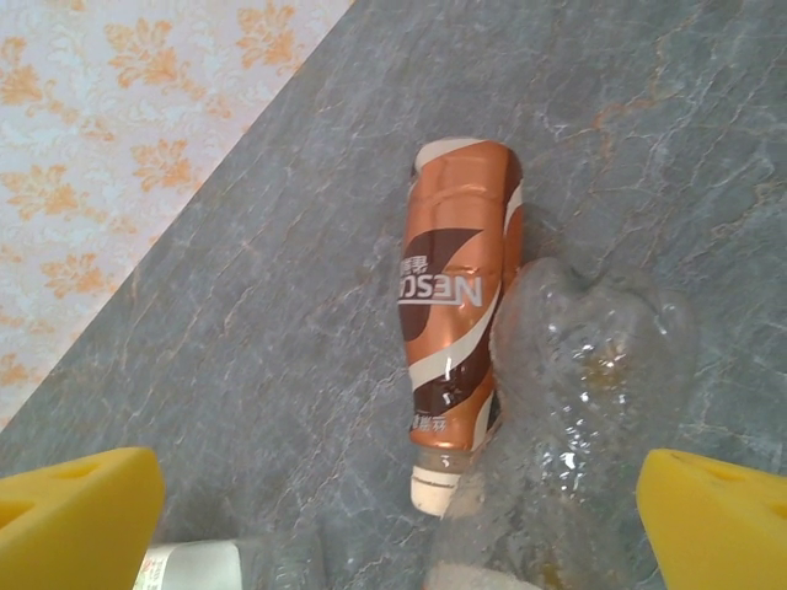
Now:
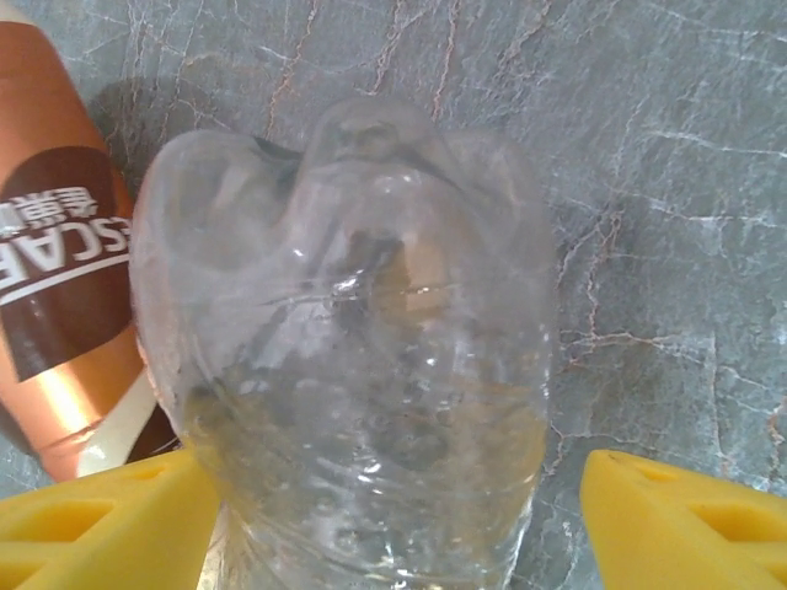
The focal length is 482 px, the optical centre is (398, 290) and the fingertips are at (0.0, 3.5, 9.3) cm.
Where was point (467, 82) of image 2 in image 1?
[657, 268]
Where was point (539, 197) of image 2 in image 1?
[685, 337]
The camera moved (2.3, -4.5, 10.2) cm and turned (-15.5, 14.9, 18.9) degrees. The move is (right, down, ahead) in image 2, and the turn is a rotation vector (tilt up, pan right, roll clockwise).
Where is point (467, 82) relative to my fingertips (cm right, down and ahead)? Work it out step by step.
Match in image 1: (657, 268)
Lens distortion: small
Corrected for the turn = (657, 268) rotated by (15.5, -14.9, -18.9) degrees = (485, 80)
Disparity in x = 485 - 467 = 18 px
Pixels from centre = 485 - 398 = 87 px
Depth = (focal length × move right - pixels from centre × move ahead) / disparity = (482 × 2.3 - 87 × 10.2) / 18 = (1108.6 - 887.4) / 18 = 221.2 / 18 = 12.3 cm
Right of the camera = (x - centre x) × depth / focal length = (467 - 398) × 12.3 / 482 = 1.8 cm
Down from the camera = (y - centre y) × depth / focal length = (82 - 290) × 12.3 / 482 = -5.3 cm
Offset = (right, down, depth) - fingertips = (1.8, -5.3, 12.3) - (0.0, 3.5, 9.3) = (1.8, -8.8, 3.0) cm
If I closed now, would that point be between the fingertips? no
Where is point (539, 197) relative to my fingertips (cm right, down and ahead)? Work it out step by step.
Match in image 1: (685, 337)
Lens distortion: small
Corrected for the turn = (685, 337) rotated by (15.5, -14.9, -18.9) degrees = (522, 140)
Disparity in y = 140 - 197 = -57 px
Pixels from centre = 140 - 290 = -150 px
Depth = (focal length × move down - pixels from centre × move ahead) / disparity = (482 × (-4.5) - (-150) × 10.2) / (-57) = (-2169 - (-1530)) / (-57) = -639 / (-57) = 11.2 cm
Right of the camera = (x - centre x) × depth / focal length = (539 - 398) × 11.2 / 482 = 3.3 cm
Down from the camera = (y - centre y) × depth / focal length = (197 - 290) × 11.2 / 482 = -2.2 cm
Offset = (right, down, depth) - fingertips = (3.3, -2.2, 11.2) - (0.0, 3.5, 9.3) = (3.3, -5.7, 1.9) cm
If I closed now, would that point be between the fingertips? no
